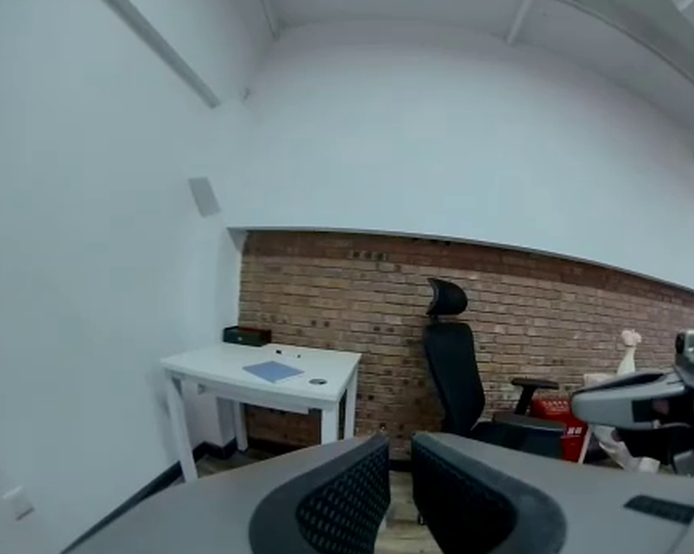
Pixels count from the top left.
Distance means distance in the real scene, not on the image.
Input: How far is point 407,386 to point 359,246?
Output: 85.4 cm
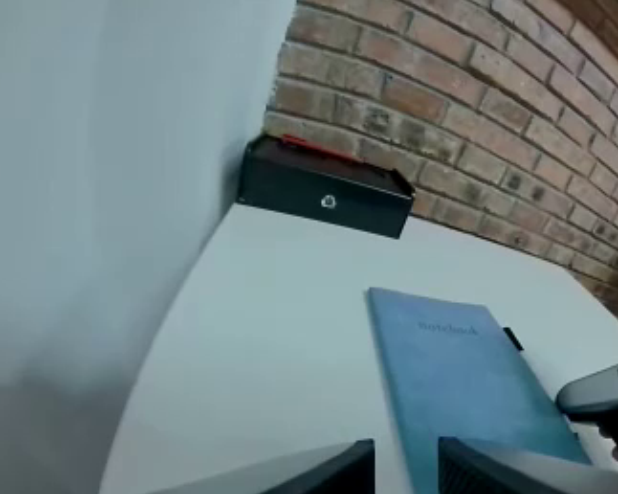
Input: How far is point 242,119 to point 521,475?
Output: 45.3 cm
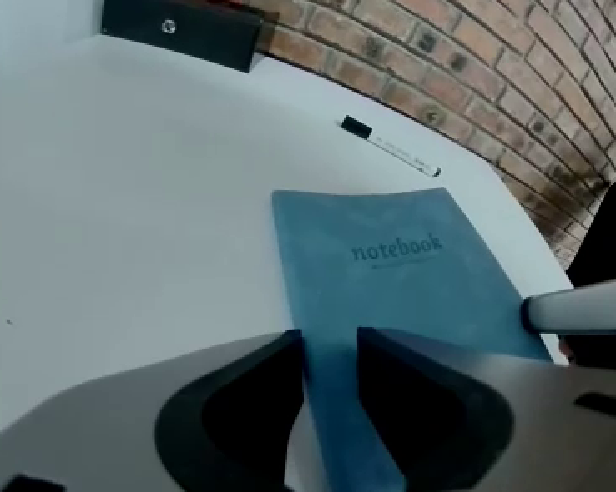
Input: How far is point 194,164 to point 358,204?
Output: 11.5 cm
